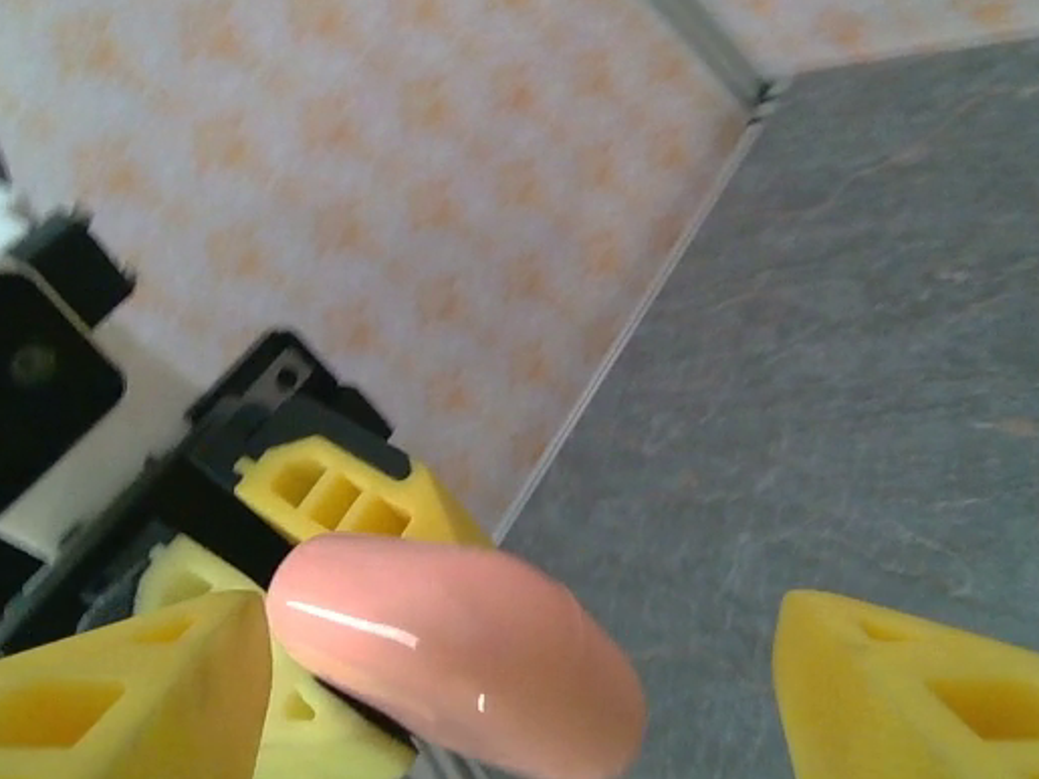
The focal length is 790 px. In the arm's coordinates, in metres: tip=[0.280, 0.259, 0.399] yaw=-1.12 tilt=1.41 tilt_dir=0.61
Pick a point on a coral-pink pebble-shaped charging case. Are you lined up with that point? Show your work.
Coral-pink pebble-shaped charging case: at (460, 642)
Spot straight below the gripper: below the picture
Offset right in the picture ≈ -0.013 m
Offset up in the picture ≈ 0.004 m
Picture right, in the arm's axes = (cos(yaw), sin(yaw)) = (cos(-1.12), sin(-1.12)) = (0.436, -0.900)
Picture up, in the arm's axes = (-sin(yaw), cos(yaw)) = (0.900, 0.436)
Move = offset right × picture right + offset up × picture up = -0.013 × (0.436, -0.900) + 0.004 × (0.900, 0.436) = (-0.002, 0.013) m
Goal = tip + move = (0.280, 0.259) + (-0.002, 0.013) = (0.278, 0.272) m
Length of the move = √((-0.002)² + 0.013²) = 0.013 m
Lined up (within 0.02 m)? 0.013 < 0.02, so yes
